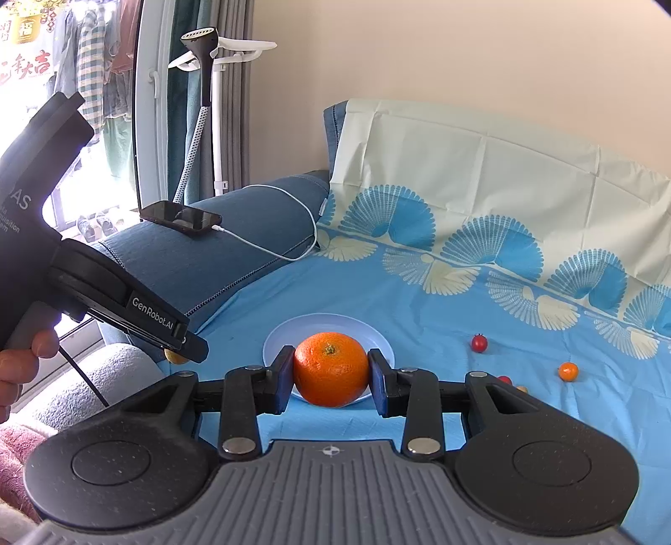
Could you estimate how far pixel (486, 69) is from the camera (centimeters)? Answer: About 65.7 centimeters.
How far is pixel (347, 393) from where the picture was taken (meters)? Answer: It's roughly 0.116 meters from the lens.
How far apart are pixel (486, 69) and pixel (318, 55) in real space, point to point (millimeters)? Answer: About 557 millimeters apart.
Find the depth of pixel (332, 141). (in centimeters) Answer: About 87.0 centimeters from the camera.
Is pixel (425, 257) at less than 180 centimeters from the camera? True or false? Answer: true
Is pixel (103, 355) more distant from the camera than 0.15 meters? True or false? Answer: true
